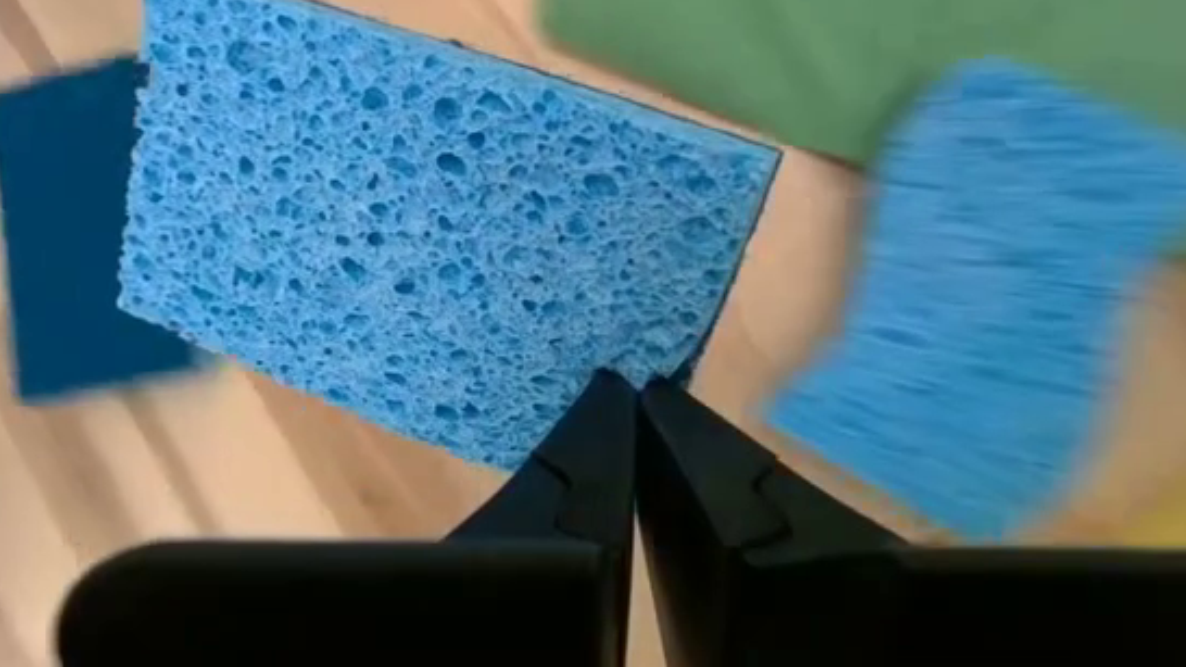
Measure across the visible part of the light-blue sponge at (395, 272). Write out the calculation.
Physical span ≈ 6.0 cm
Endpoints: (352, 408), (468, 51)
Span in pixels = √((468 − 352)² + (408 − 51)²) = 375 px
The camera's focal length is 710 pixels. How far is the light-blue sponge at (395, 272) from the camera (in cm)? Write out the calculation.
Distance = focal length × physical span ÷ span in pixels = 710 × 6.0 ÷ 375 = 11.4 cm
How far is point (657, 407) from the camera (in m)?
0.09
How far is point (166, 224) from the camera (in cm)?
11.9
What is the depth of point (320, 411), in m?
0.22
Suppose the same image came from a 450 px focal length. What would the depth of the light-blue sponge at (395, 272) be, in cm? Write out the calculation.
Distance = focal length × physical span ÷ span in pixels = 450 × 6.0 ÷ 375 = 7.2 cm
